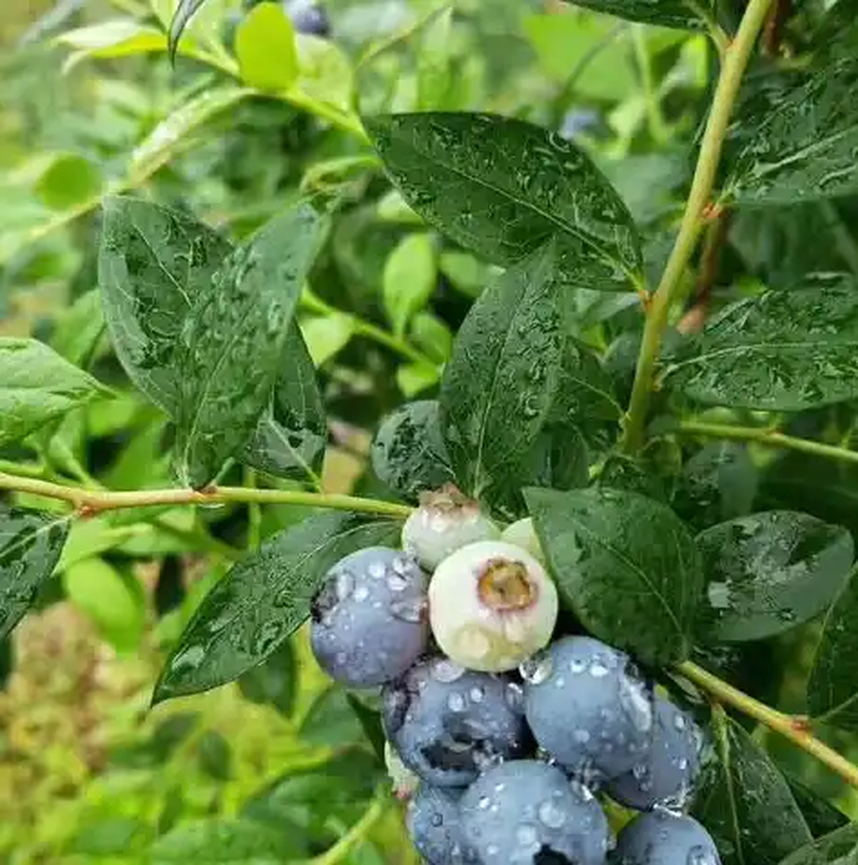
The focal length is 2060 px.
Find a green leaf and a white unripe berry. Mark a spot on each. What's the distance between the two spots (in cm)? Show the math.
Green leaf: pixel (242, 341), depth ~ 23.6 cm
White unripe berry: pixel (492, 606), depth ~ 22.1 cm
Offset in the image plane ~ 4.1 cm
Depth offset = 23.6 - 22.1 = 1.5 cm
Straight-line distance = sqrt(offset in the image plane**2 + depth offset**2) = sqrt(4.1**2 + 1.5**2) = 4.4 cm
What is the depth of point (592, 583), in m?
0.23
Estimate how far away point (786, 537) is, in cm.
26.8
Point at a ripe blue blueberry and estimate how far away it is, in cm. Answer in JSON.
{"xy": [532, 818], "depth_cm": 21.8}
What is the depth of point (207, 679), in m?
0.25
